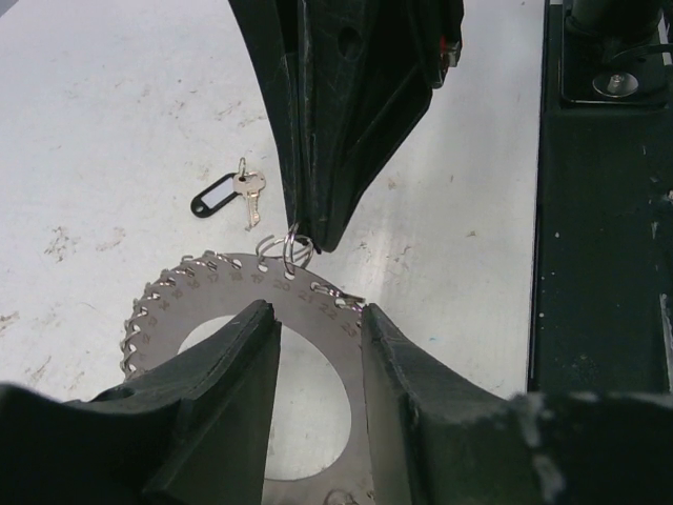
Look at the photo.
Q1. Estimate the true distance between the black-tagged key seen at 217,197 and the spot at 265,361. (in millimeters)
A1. 253 millimeters

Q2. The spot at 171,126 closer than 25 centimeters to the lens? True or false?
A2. False

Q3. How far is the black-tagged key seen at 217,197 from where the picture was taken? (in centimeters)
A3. 35.2 centimeters

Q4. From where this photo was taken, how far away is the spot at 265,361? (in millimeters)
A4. 121 millimeters

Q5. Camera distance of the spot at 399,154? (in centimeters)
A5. 34.8 centimeters

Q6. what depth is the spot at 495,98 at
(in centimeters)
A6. 36.4 centimeters

